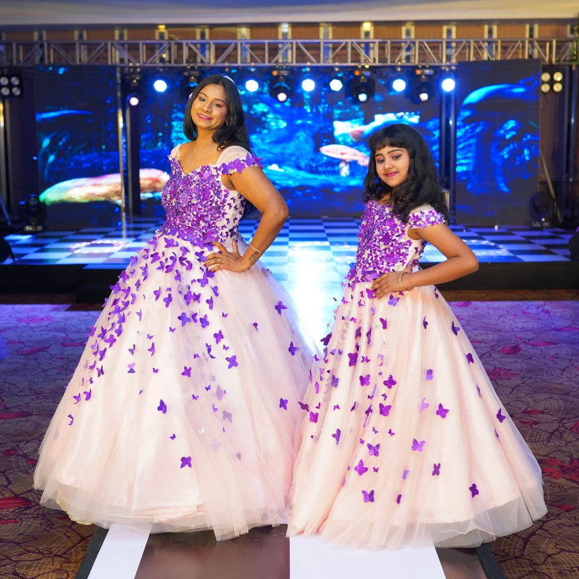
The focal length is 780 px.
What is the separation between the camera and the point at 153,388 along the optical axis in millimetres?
2346

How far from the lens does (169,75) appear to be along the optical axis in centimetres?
1199

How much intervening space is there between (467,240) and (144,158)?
5514mm

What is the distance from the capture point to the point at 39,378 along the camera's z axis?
169 inches

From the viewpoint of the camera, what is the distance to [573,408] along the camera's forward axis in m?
3.75

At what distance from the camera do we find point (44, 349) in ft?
16.3

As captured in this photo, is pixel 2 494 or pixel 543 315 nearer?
pixel 2 494

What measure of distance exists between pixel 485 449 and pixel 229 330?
2.83ft

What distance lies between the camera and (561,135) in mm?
11820

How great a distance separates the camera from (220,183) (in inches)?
100

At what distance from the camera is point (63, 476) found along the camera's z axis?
7.78 ft

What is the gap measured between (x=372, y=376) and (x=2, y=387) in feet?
8.50

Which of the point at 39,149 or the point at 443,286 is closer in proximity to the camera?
the point at 443,286

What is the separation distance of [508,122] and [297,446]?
29.8 ft

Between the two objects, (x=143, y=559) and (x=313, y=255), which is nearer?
(x=143, y=559)

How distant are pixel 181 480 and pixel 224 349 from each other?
42 centimetres

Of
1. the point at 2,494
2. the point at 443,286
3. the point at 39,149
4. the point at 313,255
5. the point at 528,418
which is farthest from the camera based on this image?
the point at 39,149

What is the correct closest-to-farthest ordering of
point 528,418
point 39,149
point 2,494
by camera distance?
point 2,494, point 528,418, point 39,149

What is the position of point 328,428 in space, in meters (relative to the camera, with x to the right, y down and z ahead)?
(0.12, 0.41, 2.29)

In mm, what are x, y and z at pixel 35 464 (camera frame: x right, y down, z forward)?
(-1019, 703, 3117)

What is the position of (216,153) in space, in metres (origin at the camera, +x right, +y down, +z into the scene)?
(-0.24, -0.45, 2.57)

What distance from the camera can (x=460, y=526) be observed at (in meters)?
2.18

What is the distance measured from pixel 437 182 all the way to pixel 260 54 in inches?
406
